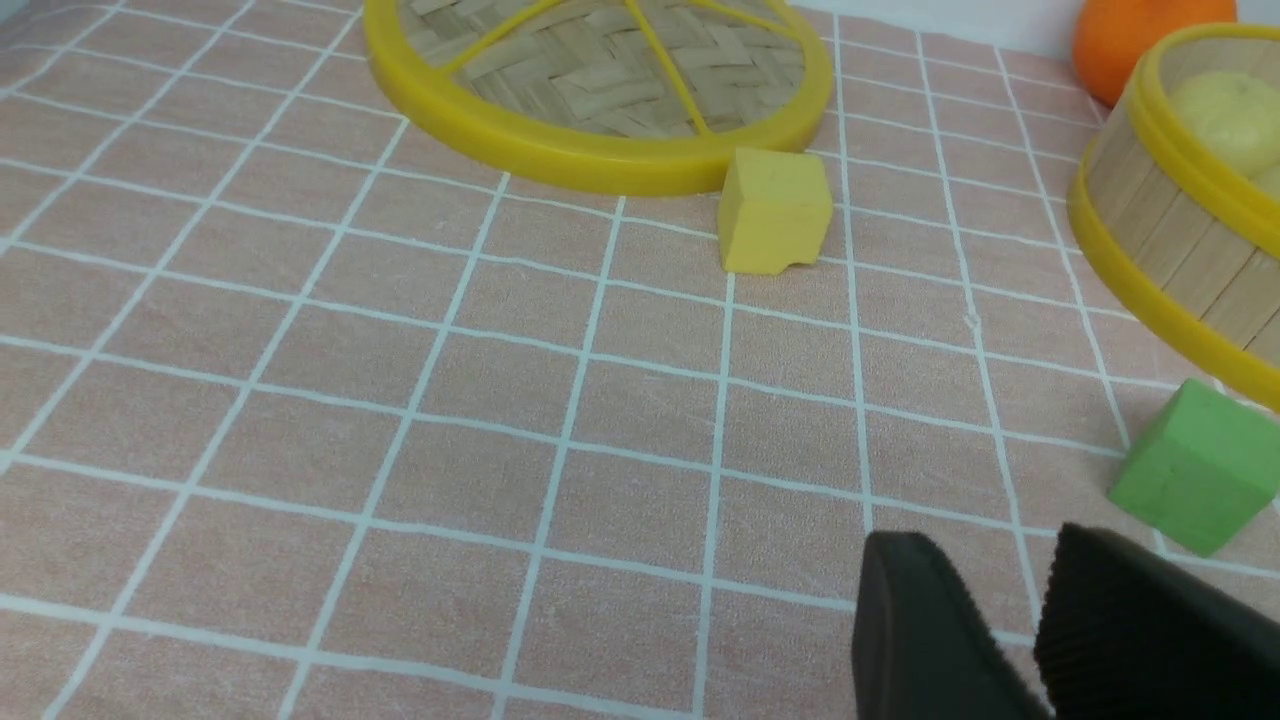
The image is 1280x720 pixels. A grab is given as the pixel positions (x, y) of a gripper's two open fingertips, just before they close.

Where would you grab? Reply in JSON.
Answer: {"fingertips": [[691, 222], [835, 236]]}

